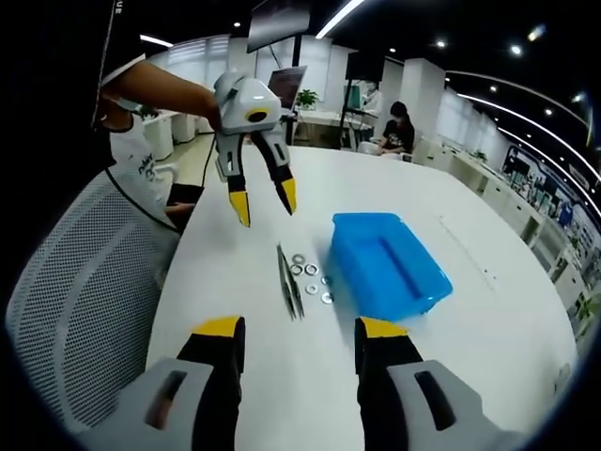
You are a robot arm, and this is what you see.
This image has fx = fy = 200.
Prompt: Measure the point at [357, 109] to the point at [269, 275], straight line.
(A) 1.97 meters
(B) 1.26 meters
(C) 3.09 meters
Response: (A)

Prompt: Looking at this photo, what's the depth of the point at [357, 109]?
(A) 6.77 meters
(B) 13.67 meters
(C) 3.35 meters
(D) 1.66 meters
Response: (D)

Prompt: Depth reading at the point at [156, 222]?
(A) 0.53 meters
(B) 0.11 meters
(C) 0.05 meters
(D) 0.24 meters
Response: (D)

